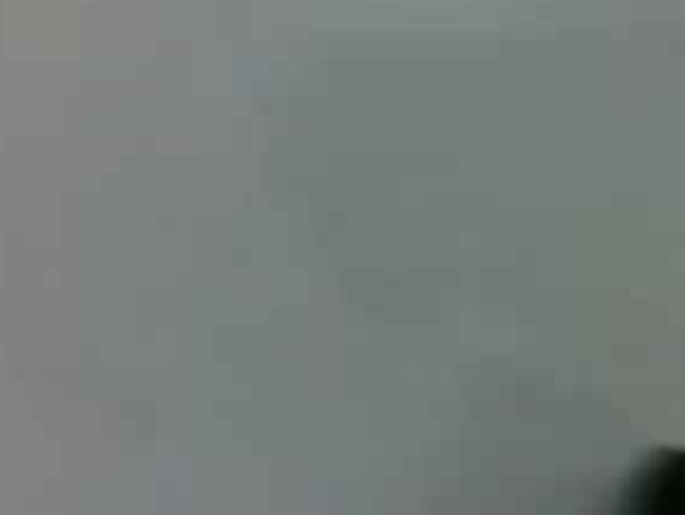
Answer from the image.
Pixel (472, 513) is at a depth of 23 cm.
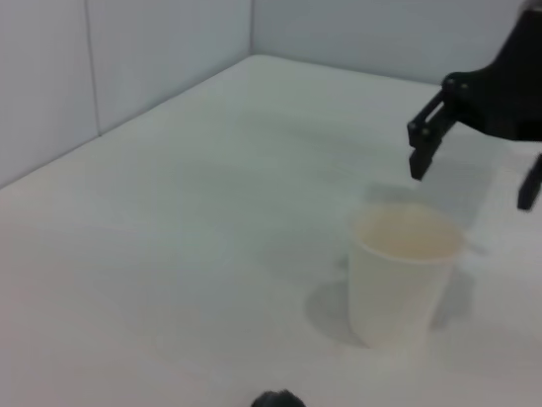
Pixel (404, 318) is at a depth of 40 cm.
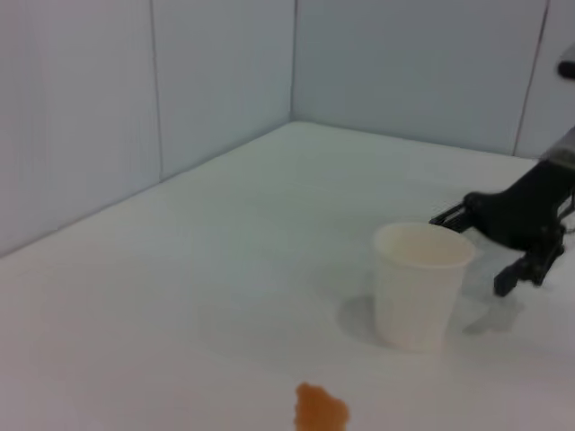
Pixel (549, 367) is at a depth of 41 cm.
